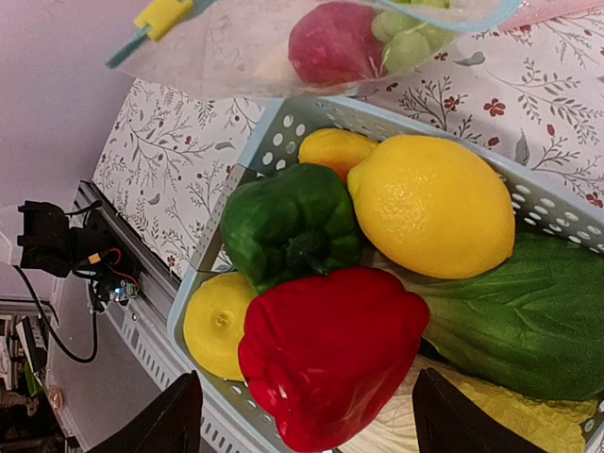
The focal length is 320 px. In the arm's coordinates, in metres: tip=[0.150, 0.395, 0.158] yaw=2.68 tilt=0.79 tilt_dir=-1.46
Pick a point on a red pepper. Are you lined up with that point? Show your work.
Red pepper: at (330, 343)
Where the gripper would land, going straight down: (322, 380)
Offset right in the picture ~ -0.001 m
Offset up in the picture ~ 0.012 m
Picture right, in the arm's axes = (cos(yaw), sin(yaw)) = (cos(2.68), sin(2.68)) = (-0.895, 0.445)
Picture up, in the arm's axes = (-sin(yaw), cos(yaw)) = (-0.445, -0.895)
Move = offset right * picture right + offset up * picture up = -0.001 * (-0.895, 0.445) + 0.012 * (-0.445, -0.895) = (-0.004, -0.011) m
Goal = tip + move = (0.150, 0.395) + (-0.004, -0.011) = (0.146, 0.384) m
Length of the move = sqrt((-0.004)**2 + (-0.011)**2) = 0.012 m
Lined up (within 0.02 m)? 0.012 < 0.02, so yes
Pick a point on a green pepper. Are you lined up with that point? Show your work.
Green pepper: at (288, 226)
Where the gripper would land, going straight down: (322, 380)
Offset right in the picture ~ -0.026 m
Offset up in the picture ~ 0.062 m
Picture right, in the arm's axes = (cos(yaw), sin(yaw)) = (cos(2.68), sin(2.68)) = (-0.895, 0.445)
Picture up, in the arm's axes = (-sin(yaw), cos(yaw)) = (-0.445, -0.895)
Move = offset right * picture right + offset up * picture up = -0.026 * (-0.895, 0.445) + 0.062 * (-0.445, -0.895) = (-0.004, -0.067) m
Goal = tip + move = (0.150, 0.395) + (-0.004, -0.067) = (0.146, 0.328) m
Length of the move = sqrt((-0.004)**2 + (-0.067)**2) = 0.067 m
Lined up (within 0.02 m)? 0.067 >= 0.02, so no
